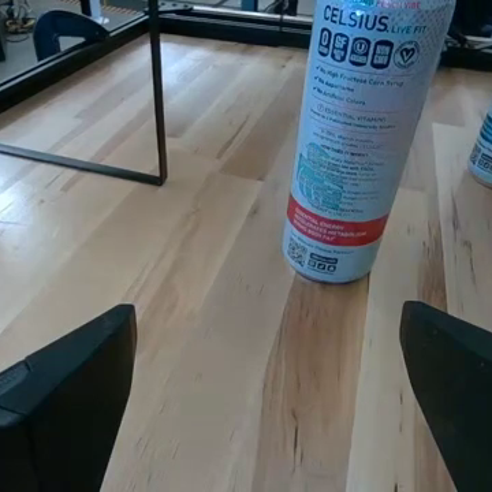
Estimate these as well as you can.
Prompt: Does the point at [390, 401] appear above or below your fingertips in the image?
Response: Below.

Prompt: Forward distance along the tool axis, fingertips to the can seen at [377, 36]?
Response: Roughly 0.094 m.

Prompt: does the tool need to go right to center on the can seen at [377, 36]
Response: Yes.

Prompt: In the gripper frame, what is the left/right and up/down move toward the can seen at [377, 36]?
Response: 0.048 m to the right, 0.075 m up.

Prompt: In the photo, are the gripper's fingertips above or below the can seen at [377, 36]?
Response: Below.

